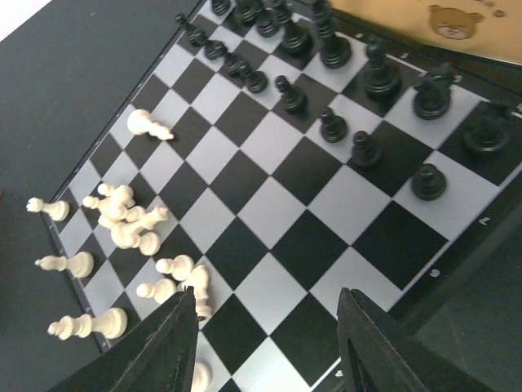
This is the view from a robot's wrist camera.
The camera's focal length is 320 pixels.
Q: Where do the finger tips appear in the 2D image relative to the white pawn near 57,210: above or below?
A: The finger tips appear below the white pawn near 57,210 in the 2D image.
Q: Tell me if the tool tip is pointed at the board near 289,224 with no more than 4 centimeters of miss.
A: Yes.
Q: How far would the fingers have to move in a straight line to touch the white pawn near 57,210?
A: Close to 24.9 centimeters.
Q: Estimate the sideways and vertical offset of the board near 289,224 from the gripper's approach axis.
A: The sideways and vertical offset from the gripper's axis to the board near 289,224 is 1.3 centimeters to the right and 2.1 centimeters down.
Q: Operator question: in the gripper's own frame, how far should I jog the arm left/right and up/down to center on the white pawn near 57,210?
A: The gripper should go 17.8 centimeters to the left and 5.7 centimeters down.
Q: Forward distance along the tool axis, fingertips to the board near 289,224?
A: It's 8.4 centimeters.
